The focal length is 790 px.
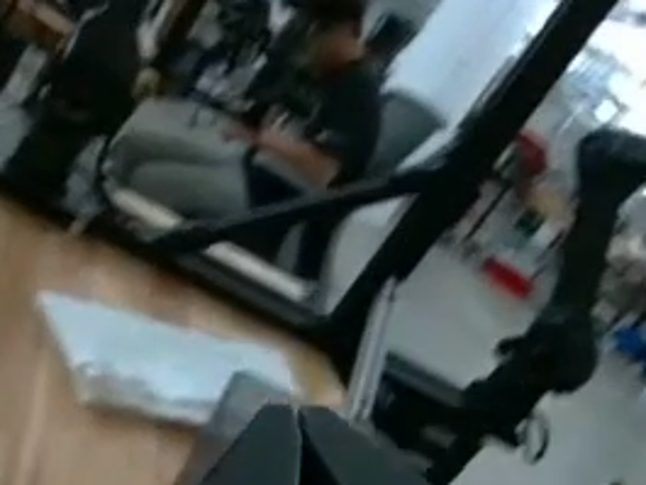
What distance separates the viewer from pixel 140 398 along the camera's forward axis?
0.539 meters

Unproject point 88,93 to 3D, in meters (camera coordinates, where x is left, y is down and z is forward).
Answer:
(0.220, -0.138, 0.732)

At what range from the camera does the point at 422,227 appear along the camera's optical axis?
0.846 metres

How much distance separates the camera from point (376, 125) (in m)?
2.399

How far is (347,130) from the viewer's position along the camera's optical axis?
2.342 m

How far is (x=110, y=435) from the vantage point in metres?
0.499

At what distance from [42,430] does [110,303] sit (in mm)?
220

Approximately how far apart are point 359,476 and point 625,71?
475.7 cm

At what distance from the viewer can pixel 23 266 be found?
62.9cm

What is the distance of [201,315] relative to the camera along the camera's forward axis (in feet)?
2.544

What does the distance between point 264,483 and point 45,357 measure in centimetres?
49.6

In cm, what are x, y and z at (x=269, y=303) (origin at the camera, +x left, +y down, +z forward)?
(6.2, 6.9, 88.0)

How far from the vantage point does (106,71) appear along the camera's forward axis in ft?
2.378

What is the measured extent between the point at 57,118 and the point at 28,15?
110.7 centimetres

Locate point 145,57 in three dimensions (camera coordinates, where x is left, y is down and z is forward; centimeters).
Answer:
(16.6, -17.0, 73.2)

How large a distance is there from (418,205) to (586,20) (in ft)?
0.750

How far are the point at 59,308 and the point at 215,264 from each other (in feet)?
0.982

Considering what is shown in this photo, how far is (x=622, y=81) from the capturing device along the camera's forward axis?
4477mm
